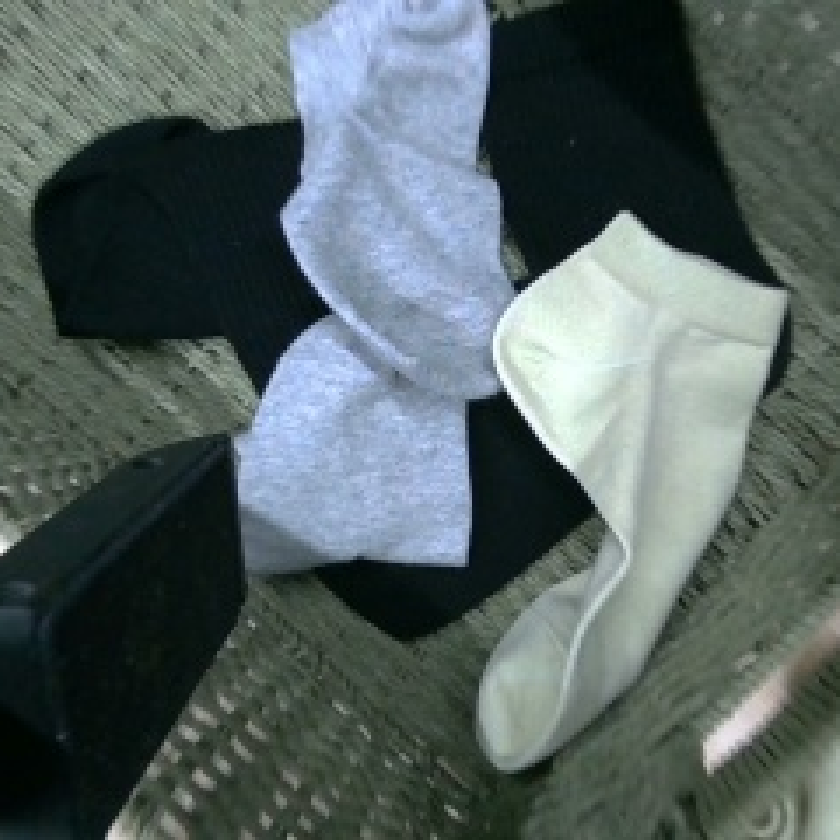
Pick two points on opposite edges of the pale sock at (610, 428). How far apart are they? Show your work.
True size ≈ 16.3 cm
Opposite edges: (514, 767), (664, 242)
Apparent size = sqrt((664 - 514)^2 + (767 - 242)^2) = 546 px
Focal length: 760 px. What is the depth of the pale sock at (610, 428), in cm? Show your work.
Depth = focal length * true size / apparent size = 760 * 16.3 / 546 = 22.7 cm
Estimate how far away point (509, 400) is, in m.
0.254
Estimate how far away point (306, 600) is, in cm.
27.2
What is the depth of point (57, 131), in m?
0.269
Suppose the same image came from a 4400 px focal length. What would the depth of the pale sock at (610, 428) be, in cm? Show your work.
Depth = focal length * true size / apparent size = 4400 * 16.3 / 546 = 131.4 cm
